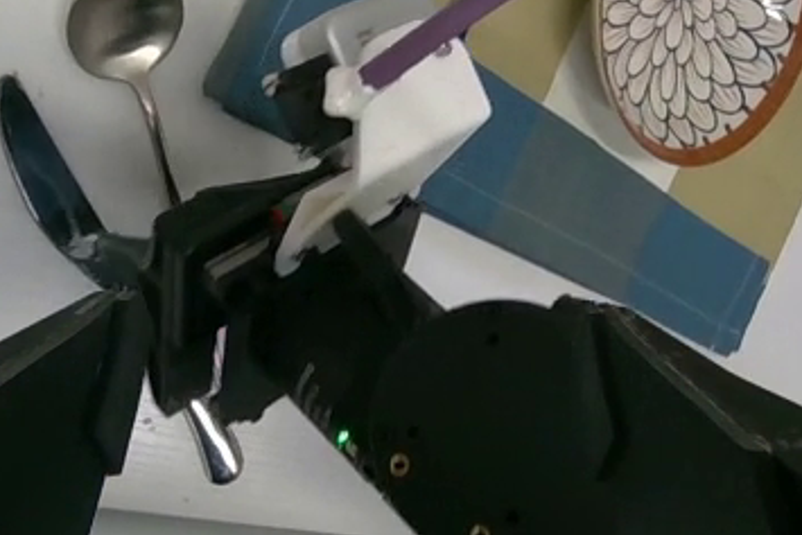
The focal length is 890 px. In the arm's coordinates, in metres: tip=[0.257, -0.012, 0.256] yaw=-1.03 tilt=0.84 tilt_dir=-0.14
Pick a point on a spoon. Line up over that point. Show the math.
Spoon: pixel (127, 16)
Spot straight below the gripper: (15, 122)
Offset right in the image ≈ 0.041 m
Offset up in the image ≈ 0.039 m
Image right, in the arm's axes = (cos(yaw), sin(yaw)) = (cos(-1.03), sin(-1.03)) = (0.515, -0.857)
Image up, in the arm's axes = (-sin(yaw), cos(yaw)) = (0.857, 0.515)
Move = offset right * image right + offset up * image up = 0.041 * (0.515, -0.857) + 0.039 * (0.857, 0.515) = (0.055, -0.015) m
Target = tip + move = (0.257, -0.012) + (0.055, -0.015) = (0.312, -0.027) m
Distance to move = sqrt(0.055^2 + (-0.015)^2) = 0.057 m
Already lined up (within 0.02 m)? 0.057 >= 0.02, so no
